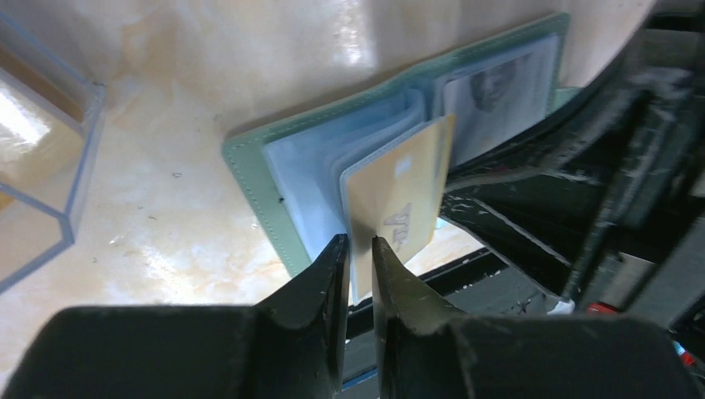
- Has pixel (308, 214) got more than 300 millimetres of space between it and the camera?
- no
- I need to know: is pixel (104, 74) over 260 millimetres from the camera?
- no
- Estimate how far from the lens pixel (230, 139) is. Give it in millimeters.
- Approximately 137 millimetres.
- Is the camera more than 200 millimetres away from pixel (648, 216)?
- no
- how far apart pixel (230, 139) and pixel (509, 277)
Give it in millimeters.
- Roughly 251 millimetres in a straight line.
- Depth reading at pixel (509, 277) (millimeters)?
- The depth is 296 millimetres.
